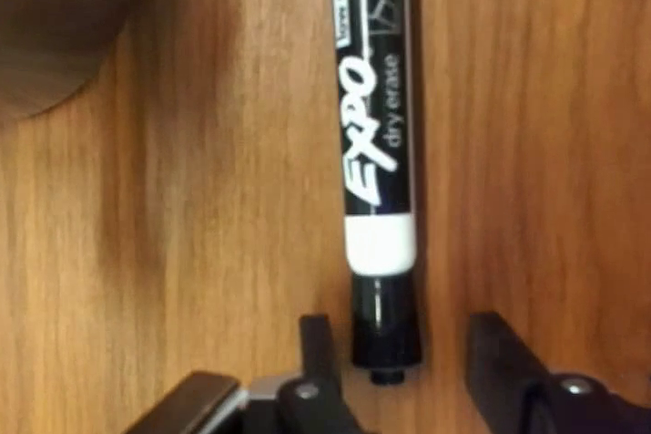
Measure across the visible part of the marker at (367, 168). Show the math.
Actual size: about 1.7 cm
Edge pixels: (341, 169), (413, 167)
Apparent size = sqrt((413 - 341)^2 + (169 - 167)^2) = 72 px
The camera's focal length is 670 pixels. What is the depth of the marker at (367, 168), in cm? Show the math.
Distance = focal length * actual size / apparent size = 670 * 1.7 / 72 = 15.8 cm
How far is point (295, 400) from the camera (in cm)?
12.2
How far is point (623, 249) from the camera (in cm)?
16.4
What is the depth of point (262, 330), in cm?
18.2
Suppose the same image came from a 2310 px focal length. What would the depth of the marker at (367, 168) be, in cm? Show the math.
Distance = focal length * actual size / apparent size = 2310 * 1.7 / 72 = 54.5 cm
